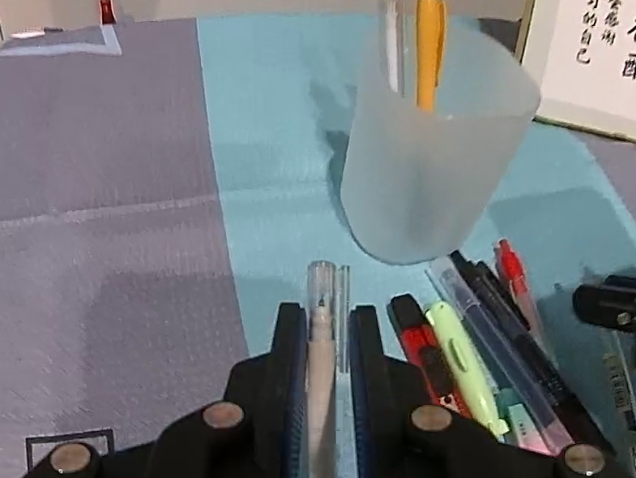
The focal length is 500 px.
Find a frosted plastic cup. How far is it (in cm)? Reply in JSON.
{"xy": [422, 175], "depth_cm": 19.7}
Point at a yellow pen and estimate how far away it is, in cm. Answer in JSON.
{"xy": [432, 10], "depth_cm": 20.4}
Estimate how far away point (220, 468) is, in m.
0.069
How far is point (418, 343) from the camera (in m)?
0.208
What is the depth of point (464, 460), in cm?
6.6
